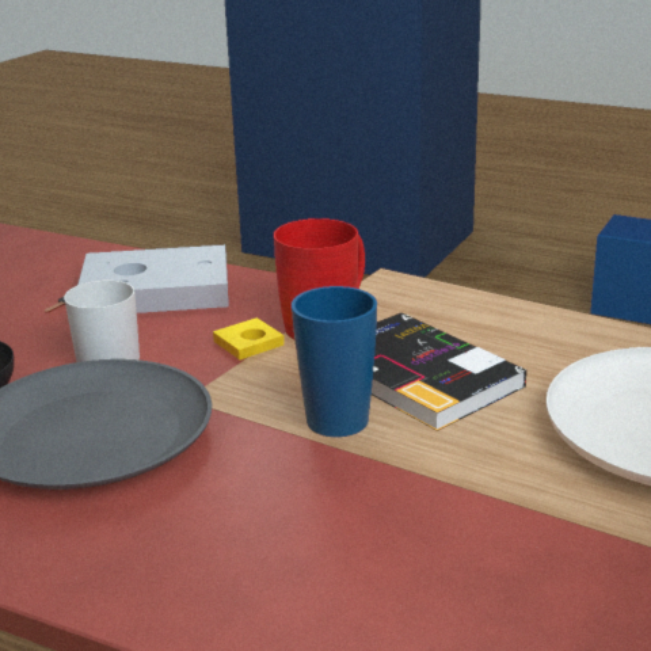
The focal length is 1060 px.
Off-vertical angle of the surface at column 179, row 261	90 degrees
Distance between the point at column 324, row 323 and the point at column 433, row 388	0.166 metres
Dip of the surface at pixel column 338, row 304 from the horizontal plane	87 degrees
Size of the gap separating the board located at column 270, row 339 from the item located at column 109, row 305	0.086 metres
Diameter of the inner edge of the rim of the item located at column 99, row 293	0.073 metres
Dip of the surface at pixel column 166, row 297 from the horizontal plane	90 degrees
